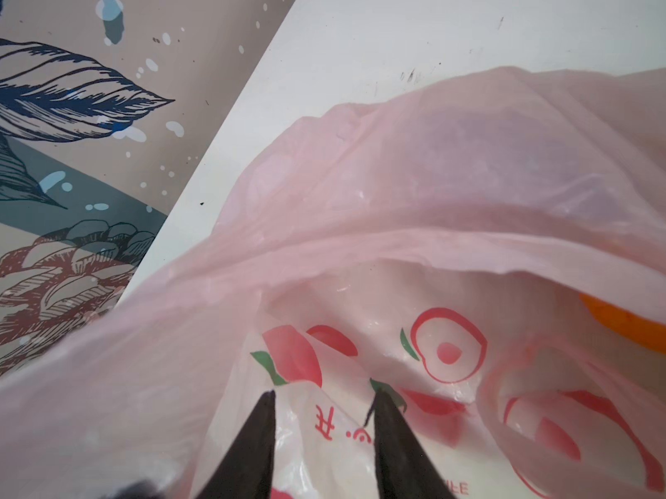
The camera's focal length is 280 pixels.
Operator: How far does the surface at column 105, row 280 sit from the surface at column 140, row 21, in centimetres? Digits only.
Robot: 32.8
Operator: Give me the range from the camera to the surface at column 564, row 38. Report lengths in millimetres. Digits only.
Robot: 244
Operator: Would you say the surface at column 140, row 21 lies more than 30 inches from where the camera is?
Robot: No.
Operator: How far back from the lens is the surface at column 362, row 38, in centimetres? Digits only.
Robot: 33.7
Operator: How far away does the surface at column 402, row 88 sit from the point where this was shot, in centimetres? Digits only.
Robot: 29.2
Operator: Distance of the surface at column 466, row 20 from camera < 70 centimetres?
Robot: Yes.
